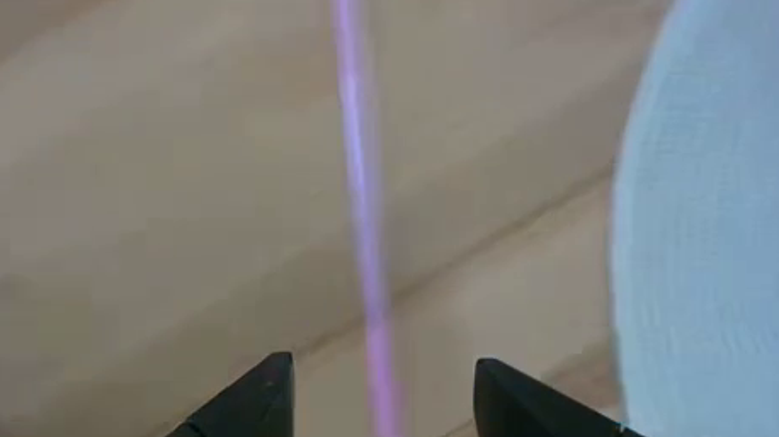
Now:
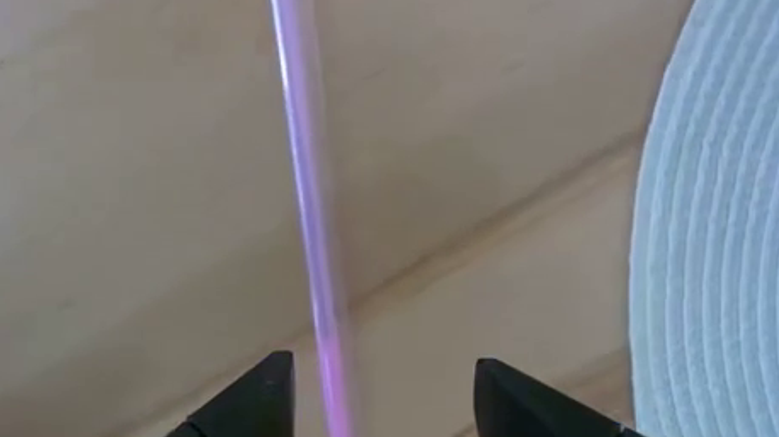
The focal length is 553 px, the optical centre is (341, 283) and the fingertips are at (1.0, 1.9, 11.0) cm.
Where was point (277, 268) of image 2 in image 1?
[332, 268]
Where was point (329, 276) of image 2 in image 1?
[377, 270]
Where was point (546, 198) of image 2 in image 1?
[542, 217]
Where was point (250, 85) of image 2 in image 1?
[320, 120]
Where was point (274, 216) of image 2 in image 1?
[330, 226]
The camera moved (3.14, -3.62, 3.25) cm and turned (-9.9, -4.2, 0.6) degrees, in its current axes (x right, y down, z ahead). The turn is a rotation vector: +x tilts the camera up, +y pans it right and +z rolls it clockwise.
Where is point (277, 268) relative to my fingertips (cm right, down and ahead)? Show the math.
Match in image 1: (332, 268)
Lens distortion: small
Without the rotation = (332, 268) rotated by (9.9, 4.2, -0.6) degrees = (372, 171)
Shift in y = 171 − 268 = -97 px
Pixels from centre = 171 − 283 = -112 px
Depth = (focal length × move down − pixels from centre × move ahead) / shift = (553 × (-3.62) − (-112) × 3.25) / (-97) = (-2001.86 − (-364)) / (-97) = -1637.86 / (-97) = 16.9 cm
Right of the camera = (x − centre x) × depth / focal length = (277 − 341) × 16.9 / 553 = -2.0 cm
Down from the camera = (y − centre y) × depth / focal length = (268 − 283) × 16.9 / 553 = -0.5 cm
Offset = (right, down, depth) − fingertips = (-2.0, -0.5, 16.9) − (1.0, 1.9, 11.0) = (-3.0, -2.4, 5.9) cm
Between the fingers? no
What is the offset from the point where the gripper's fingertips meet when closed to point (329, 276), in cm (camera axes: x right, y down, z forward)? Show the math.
Match in image 1: (377, 270)
Lens distortion: small
Without the rotation = (377, 270) rotated by (9.9, 4.2, -0.6) degrees = (419, 172)
Shift in y = 172 − 276 = -104 px
Pixels from centre = 172 − 283 = -111 px
Depth = (focal length × move down − pixels from centre × move ahead) / shift = (553 × (-3.62) − (-111) × 3.25) / (-104) = (-2001.86 − (-360.75)) / (-104) = -1641.11 / (-104) = 15.8 cm
Right of the camera = (x − centre x) × depth / focal length = (329 − 341) × 15.8 / 553 = -0.3 cm
Down from the camera = (y − centre y) × depth / focal length = (276 − 283) × 15.8 / 553 = -0.2 cm
Offset = (right, down, depth) − fingertips = (-0.3, -0.2, 15.8) − (1.0, 1.9, 11.0) = (-1.3, -2.1, 4.8) cm
Between the fingers? no
